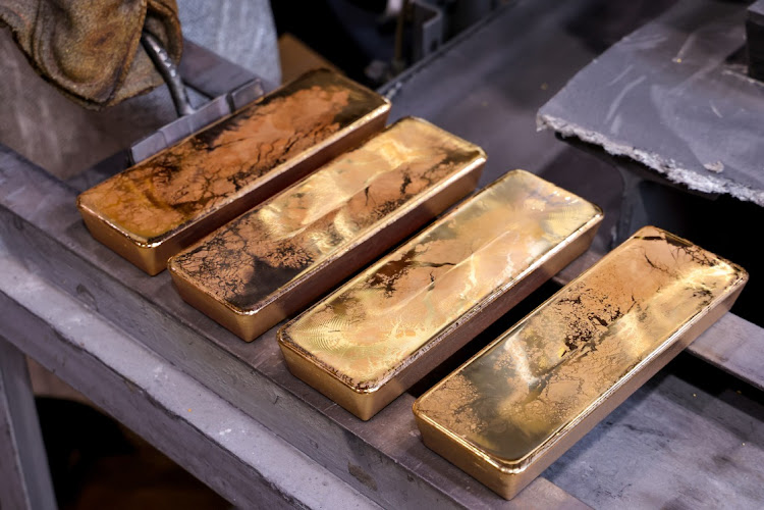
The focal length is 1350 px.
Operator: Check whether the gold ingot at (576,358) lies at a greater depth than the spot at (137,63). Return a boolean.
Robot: false
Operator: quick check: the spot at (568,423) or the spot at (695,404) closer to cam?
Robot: the spot at (568,423)
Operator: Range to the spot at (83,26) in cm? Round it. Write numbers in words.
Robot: ninety-nine centimetres
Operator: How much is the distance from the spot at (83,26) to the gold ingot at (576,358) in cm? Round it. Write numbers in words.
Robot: forty-three centimetres
